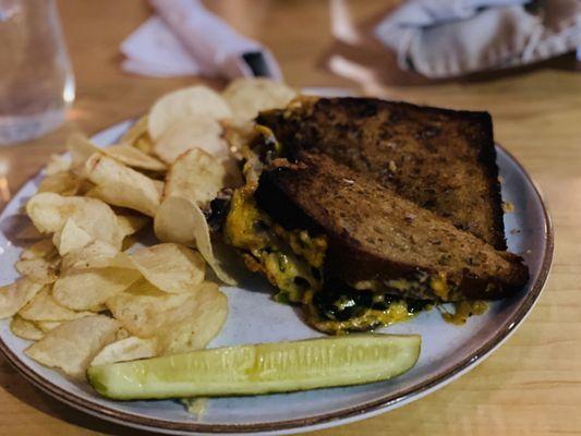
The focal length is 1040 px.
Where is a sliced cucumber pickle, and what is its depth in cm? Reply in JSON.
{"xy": [261, 366], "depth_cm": 38.0}
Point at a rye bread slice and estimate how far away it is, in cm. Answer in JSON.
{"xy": [385, 234], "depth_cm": 41.1}
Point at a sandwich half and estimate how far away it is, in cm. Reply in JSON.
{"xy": [355, 239], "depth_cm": 40.2}
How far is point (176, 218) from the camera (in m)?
0.436
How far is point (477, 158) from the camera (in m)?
0.470
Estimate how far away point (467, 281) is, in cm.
40.1
